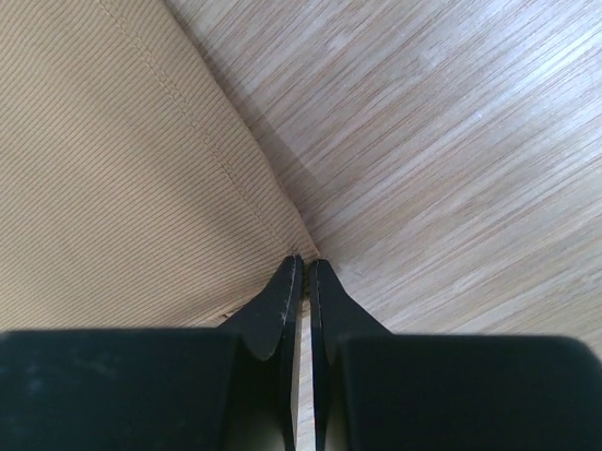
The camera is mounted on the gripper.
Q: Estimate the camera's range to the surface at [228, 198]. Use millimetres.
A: 148 mm
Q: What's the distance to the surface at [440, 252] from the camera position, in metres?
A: 0.145 m
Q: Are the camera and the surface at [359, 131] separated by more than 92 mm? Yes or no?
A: Yes
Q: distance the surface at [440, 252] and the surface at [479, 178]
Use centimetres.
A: 2.9 cm
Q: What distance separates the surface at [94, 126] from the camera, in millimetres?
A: 146 mm
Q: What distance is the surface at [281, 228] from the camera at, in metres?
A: 0.149 m
